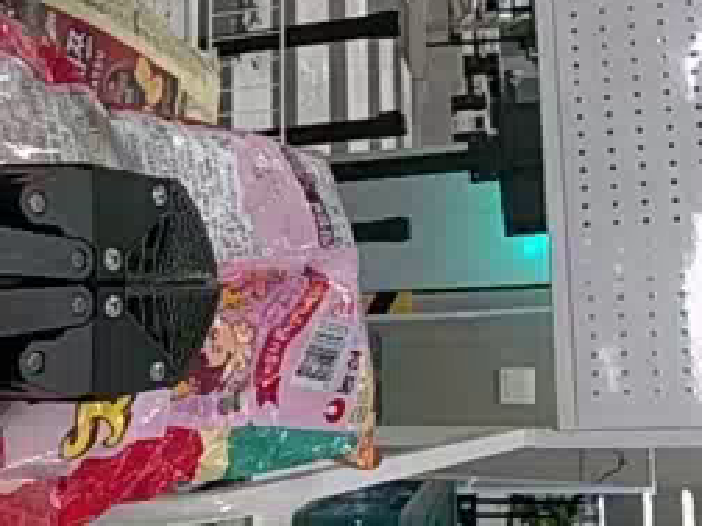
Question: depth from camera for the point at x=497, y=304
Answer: approx. 2139 mm

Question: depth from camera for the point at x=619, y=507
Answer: approx. 2776 mm

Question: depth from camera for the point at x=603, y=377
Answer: approx. 485 mm

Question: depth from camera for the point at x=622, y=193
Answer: approx. 502 mm

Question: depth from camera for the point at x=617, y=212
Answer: approx. 500 mm

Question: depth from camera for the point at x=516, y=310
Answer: approx. 2067 mm

